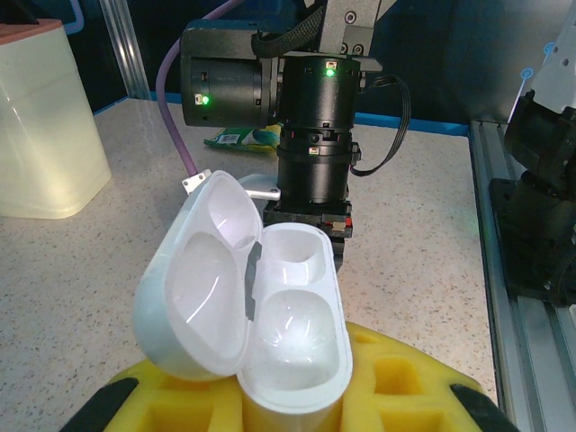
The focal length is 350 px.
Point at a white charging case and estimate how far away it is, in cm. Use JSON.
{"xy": [238, 299], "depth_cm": 6.7}
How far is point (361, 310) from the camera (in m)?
0.32
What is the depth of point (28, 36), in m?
0.35
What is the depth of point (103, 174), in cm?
48.8
